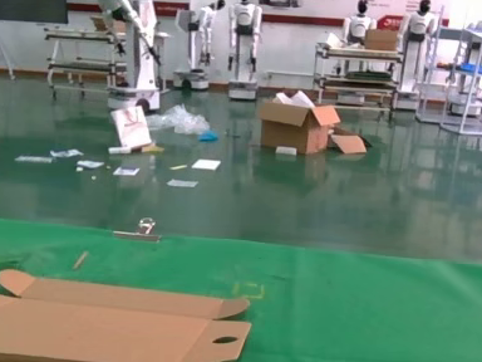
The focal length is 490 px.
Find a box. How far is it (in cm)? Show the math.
Pixel: (296, 127)
Opposite edges: (261, 126), (328, 131)
Apparent size = √((328 − 261)² + (131 − 126)²) = 67 px
Actual size ≈ 57.0 cm
Distance from the camera = focal length × actual size / apparent size = 490 × 57.0 / 67 = 416.9 cm
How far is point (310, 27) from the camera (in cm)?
556.0
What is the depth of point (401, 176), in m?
3.750
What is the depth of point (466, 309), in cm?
61.0
